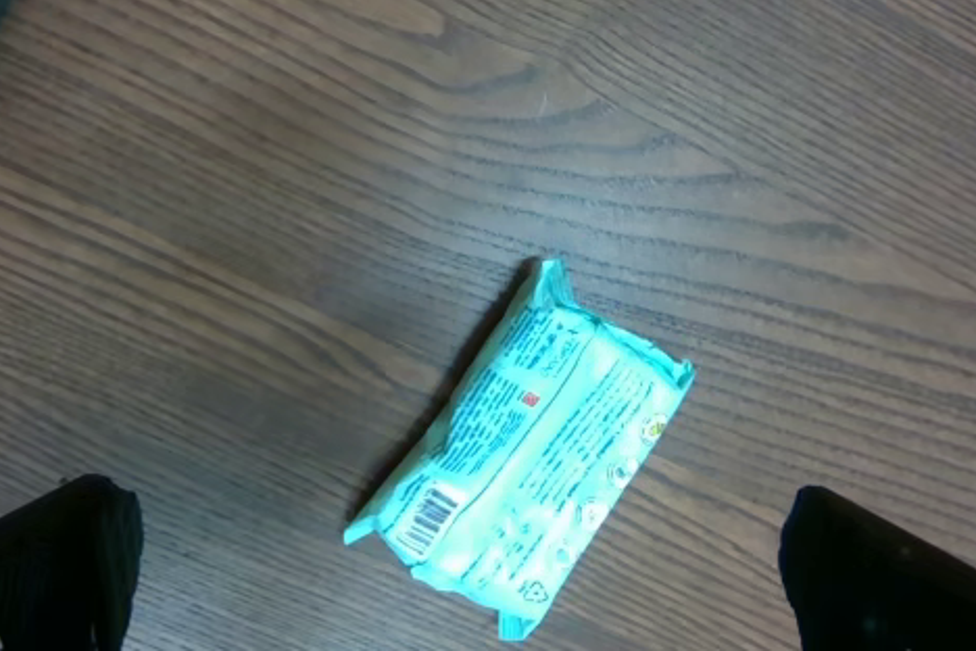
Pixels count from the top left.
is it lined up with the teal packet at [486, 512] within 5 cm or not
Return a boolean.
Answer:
False
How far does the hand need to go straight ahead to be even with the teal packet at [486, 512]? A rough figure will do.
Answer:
Around 11 cm.
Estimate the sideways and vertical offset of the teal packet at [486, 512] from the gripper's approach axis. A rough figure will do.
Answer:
Right 1 cm, then down 11 cm.
